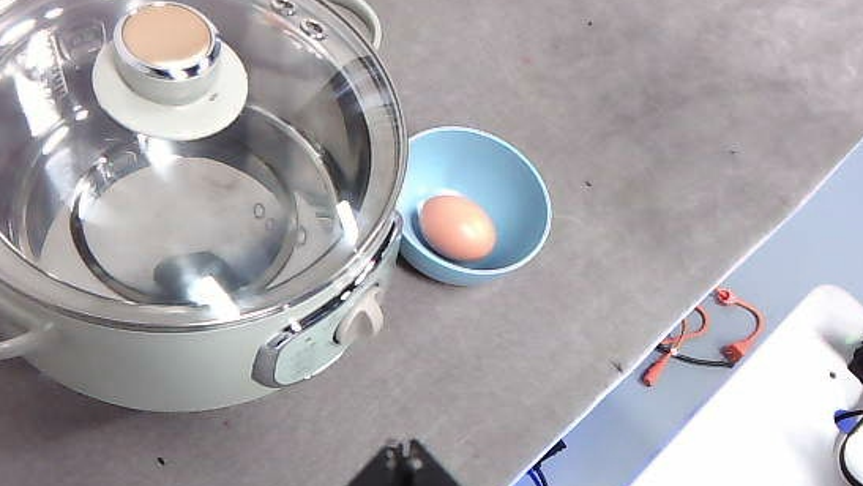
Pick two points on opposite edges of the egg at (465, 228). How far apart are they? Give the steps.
Real size ≈ 5.2 cm
Endpoints: (420, 228), (494, 228)
Size in the image = 494 - 420 = 74 px
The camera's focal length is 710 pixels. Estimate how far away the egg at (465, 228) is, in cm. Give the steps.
Distance from the camera = focal length * real size / size in the image = 710 * 5.2 / 74 = 49.9 cm
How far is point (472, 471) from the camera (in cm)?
46.3
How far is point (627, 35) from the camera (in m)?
0.668
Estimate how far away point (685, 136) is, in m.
0.627
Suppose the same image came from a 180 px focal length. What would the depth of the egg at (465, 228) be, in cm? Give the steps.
Distance from the camera = focal length * real size / size in the image = 180 * 5.2 / 74 = 12.6 cm
